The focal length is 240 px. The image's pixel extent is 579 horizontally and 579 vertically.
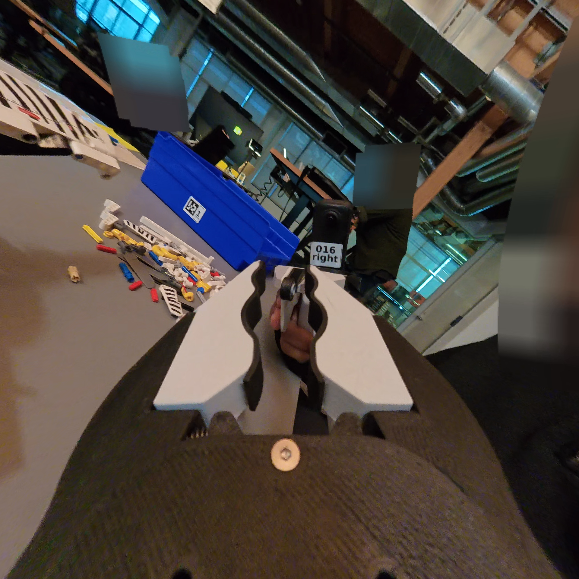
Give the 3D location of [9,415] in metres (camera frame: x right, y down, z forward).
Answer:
(-0.115, 0.052, 0.100)

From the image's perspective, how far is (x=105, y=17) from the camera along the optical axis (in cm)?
490.0

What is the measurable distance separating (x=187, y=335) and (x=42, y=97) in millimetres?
163

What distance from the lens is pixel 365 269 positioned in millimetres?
1878

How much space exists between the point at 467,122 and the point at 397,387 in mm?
4214

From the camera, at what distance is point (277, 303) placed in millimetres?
252

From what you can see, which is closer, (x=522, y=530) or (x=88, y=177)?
(x=522, y=530)

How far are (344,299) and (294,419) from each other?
16.1 cm

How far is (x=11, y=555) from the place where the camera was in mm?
76

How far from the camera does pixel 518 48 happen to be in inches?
88.31

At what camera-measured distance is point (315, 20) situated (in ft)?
11.559

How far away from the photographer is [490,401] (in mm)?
216

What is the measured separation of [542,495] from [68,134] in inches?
14.59

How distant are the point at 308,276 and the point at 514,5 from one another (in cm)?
379.2

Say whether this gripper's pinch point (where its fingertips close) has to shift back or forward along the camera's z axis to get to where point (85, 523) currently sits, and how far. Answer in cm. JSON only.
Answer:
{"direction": "back", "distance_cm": 11.1}

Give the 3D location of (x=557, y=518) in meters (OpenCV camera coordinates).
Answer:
(0.170, 0.145, 0.154)

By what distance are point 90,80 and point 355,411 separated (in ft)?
8.878

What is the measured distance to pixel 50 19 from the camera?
3.194 meters

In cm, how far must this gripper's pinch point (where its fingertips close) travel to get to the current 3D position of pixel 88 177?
34.7

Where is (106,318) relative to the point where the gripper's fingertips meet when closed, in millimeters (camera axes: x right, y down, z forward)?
(-126, 35, 15)

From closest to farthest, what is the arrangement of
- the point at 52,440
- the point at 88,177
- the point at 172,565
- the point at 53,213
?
the point at 172,565 → the point at 52,440 → the point at 53,213 → the point at 88,177

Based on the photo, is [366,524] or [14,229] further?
[14,229]

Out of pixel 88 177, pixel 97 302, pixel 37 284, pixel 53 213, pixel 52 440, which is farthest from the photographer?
pixel 88 177

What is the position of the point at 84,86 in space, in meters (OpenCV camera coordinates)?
(-1.510, -1.494, 1.787)

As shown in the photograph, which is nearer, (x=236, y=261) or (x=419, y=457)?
(x=419, y=457)

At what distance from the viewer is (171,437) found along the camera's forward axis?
56 mm

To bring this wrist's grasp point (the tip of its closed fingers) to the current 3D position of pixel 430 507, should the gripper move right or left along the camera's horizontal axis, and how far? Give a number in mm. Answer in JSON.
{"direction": "right", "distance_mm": 25}
